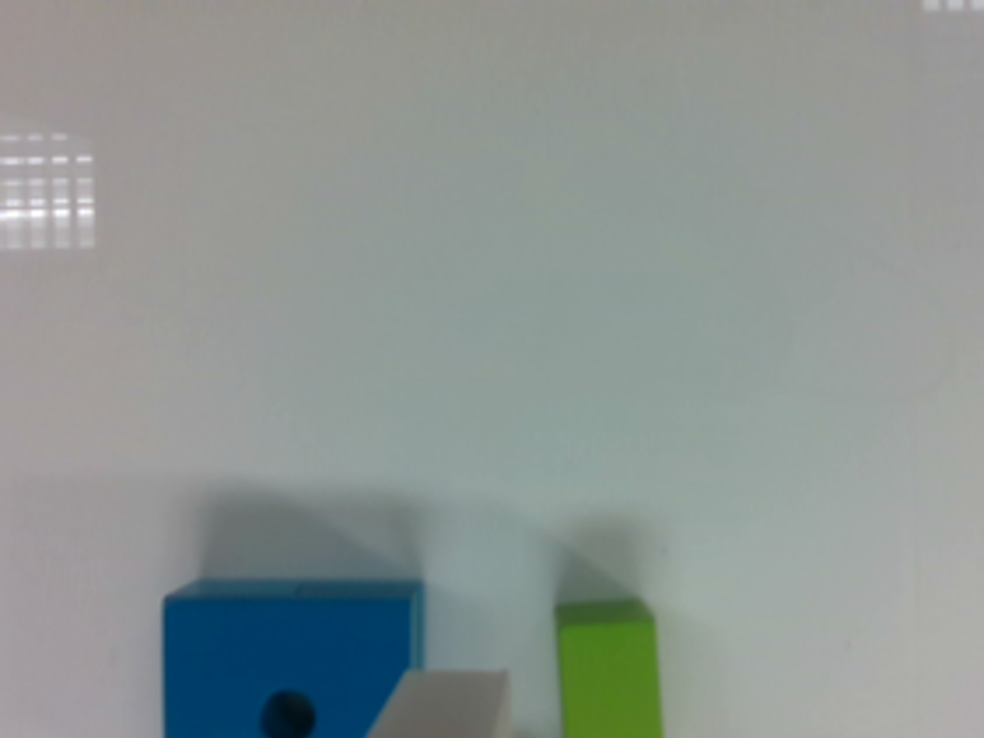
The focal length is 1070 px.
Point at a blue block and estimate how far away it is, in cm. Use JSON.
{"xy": [281, 669], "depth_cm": 30.7}
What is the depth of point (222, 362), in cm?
33.1
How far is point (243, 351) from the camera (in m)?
0.33
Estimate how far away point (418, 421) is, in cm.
33.2
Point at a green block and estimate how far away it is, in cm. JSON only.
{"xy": [607, 638], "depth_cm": 30.8}
